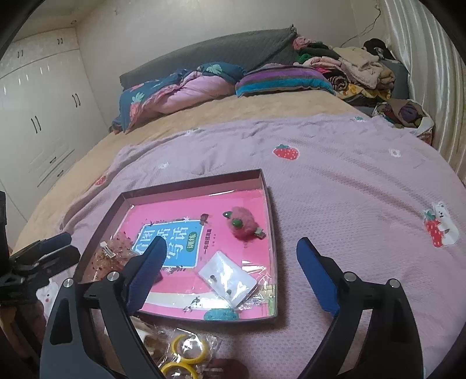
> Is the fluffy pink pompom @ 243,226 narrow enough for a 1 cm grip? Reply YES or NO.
NO
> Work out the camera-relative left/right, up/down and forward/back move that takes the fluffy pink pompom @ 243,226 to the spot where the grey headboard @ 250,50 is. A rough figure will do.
Right 18 cm, up 152 cm, forward 122 cm
